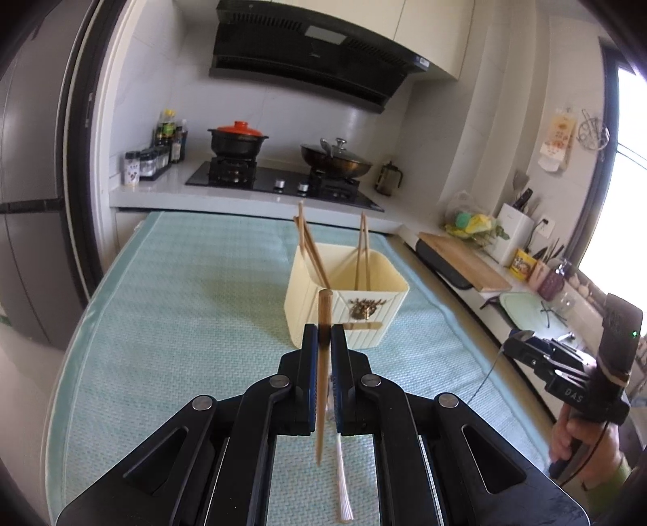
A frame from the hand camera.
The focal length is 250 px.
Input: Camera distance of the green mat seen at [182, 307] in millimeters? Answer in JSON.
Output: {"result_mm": 369}
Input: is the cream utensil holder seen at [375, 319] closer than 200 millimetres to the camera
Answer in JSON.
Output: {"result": false}
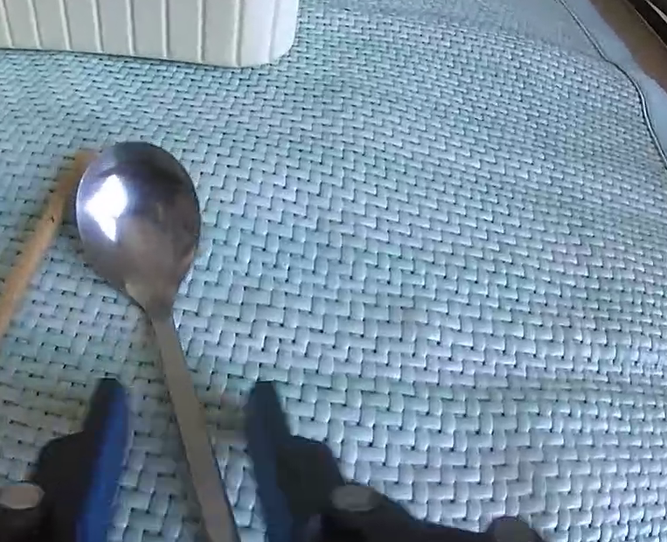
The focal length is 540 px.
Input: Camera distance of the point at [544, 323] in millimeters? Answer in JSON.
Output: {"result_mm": 170}
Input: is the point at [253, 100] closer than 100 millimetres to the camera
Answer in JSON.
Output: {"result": false}
